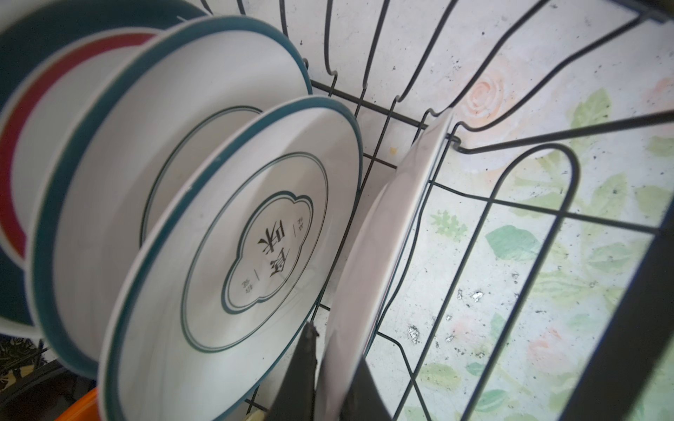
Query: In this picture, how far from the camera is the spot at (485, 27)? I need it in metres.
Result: 0.205 metres
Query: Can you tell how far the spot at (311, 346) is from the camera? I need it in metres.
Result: 0.078 metres
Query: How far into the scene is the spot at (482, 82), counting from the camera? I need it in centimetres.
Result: 20.9 centimetres
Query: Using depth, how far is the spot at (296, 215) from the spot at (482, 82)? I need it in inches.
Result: 7.8 inches
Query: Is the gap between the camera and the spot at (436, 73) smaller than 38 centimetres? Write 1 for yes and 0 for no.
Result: 1
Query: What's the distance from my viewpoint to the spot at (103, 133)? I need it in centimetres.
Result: 7.7 centimetres
